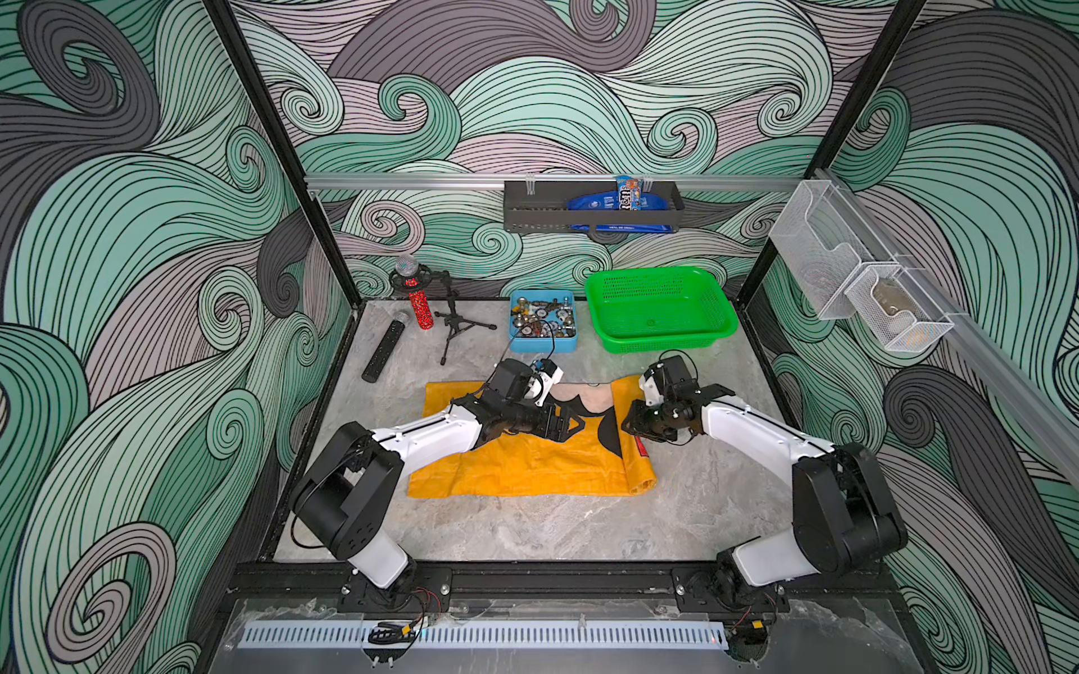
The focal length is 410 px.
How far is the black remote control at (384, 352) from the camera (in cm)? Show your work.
Real size ~ 18.9 cm
Edge pixels: (367, 382), (400, 321)
Apparent size = sqrt((400 - 367)**2 + (382 - 321)**2) = 69 px
Distance = focal length * real size / apparent size = 410 * 18.9 / 69 = 112.3 cm
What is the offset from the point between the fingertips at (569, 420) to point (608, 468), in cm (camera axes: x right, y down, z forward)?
9.0, 11.3, 4.1
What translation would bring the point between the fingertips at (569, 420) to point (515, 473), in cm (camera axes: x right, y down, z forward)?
-11.4, 12.3, 3.2
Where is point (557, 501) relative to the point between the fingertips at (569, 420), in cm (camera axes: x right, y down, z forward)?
-2.4, 17.1, 0.3
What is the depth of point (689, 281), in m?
1.198
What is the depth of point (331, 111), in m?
0.870
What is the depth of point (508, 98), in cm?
85.1
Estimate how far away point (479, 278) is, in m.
1.221
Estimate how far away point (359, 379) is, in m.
1.045
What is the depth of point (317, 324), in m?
1.071
